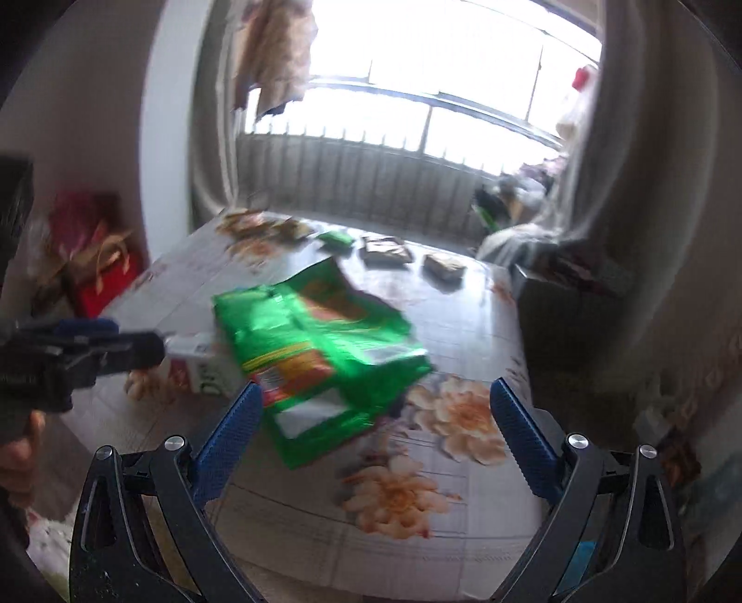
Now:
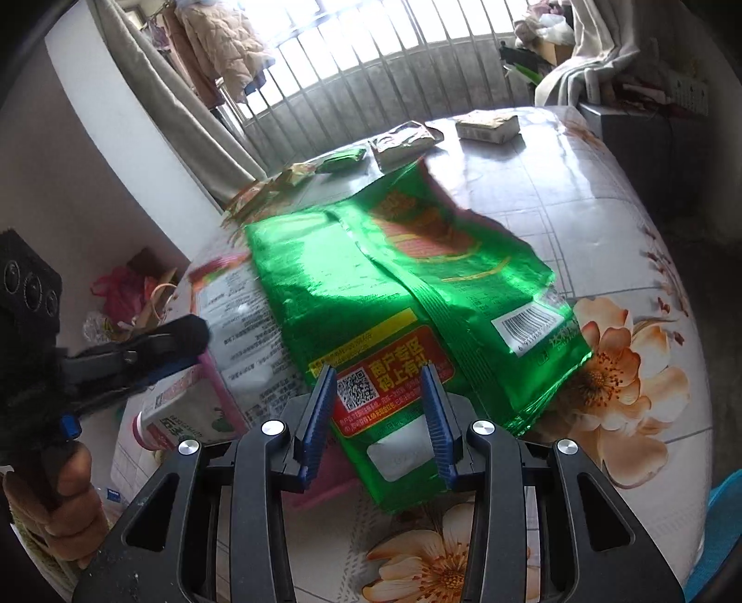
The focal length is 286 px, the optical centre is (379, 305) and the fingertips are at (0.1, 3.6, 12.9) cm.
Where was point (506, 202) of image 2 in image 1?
[440, 321]
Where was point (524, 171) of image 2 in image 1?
[455, 305]
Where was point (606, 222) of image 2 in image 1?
[493, 349]
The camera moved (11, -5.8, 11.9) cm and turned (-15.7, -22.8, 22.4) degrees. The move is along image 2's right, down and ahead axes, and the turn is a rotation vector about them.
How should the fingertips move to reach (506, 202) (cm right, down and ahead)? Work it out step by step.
Match in image 1: (440, 321)
Lens distortion: too large to triangulate
Estimated depth ≈ 22.2 cm
Right of the camera ≈ 11.1 cm
Down from the camera ≈ -9.0 cm
Offset = (right, down, depth) − fingertips = (11.1, -9.0, 22.2) − (0.1, 3.6, 12.9) = (11.0, -12.6, 9.3) cm
If I closed now, would that point be between the fingertips? no
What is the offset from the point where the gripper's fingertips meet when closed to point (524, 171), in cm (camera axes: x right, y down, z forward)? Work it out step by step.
Match in image 1: (455, 305)
Lens distortion: too large to triangulate
Estimated depth ≈ 23.9 cm
Right of the camera ≈ 14.7 cm
Down from the camera ≈ -13.6 cm
Offset = (right, down, depth) − fingertips = (14.7, -13.6, 23.9) − (0.1, 3.6, 12.9) = (14.6, -17.2, 11.0) cm
If I closed now, would that point be between the fingertips? no
